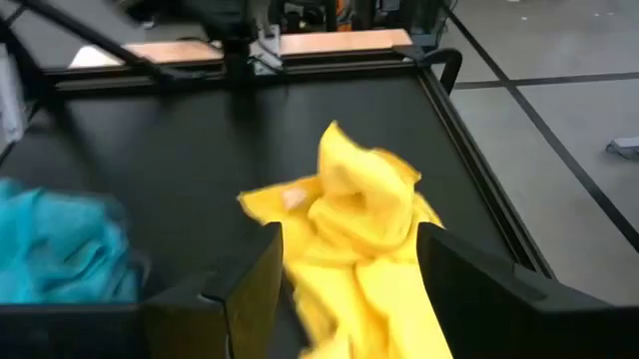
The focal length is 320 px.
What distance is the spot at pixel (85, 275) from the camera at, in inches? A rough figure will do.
It's 12 in away.
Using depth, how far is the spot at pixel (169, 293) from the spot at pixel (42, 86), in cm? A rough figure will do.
73 cm or so.
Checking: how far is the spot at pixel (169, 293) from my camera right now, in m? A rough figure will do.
Its depth is about 0.06 m.
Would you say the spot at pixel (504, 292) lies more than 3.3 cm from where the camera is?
yes
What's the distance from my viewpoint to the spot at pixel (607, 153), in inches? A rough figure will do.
Close to 66 in.
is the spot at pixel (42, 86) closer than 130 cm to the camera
yes
